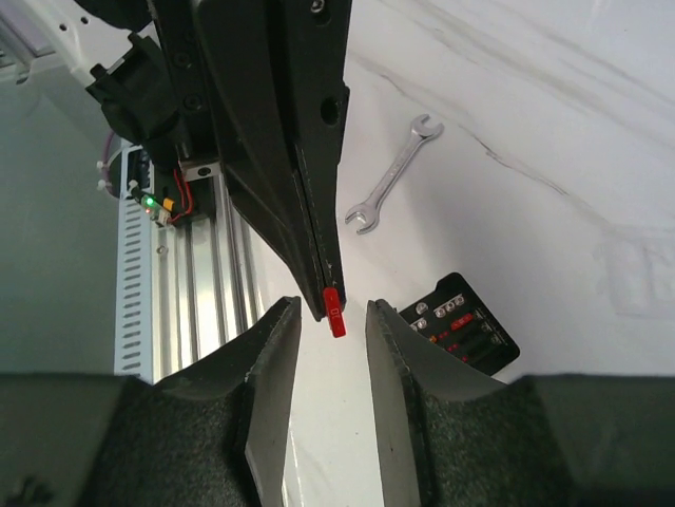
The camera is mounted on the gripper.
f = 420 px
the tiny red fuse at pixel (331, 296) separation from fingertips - 18 mm.
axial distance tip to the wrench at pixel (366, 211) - 236 mm.
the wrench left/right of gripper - Right.
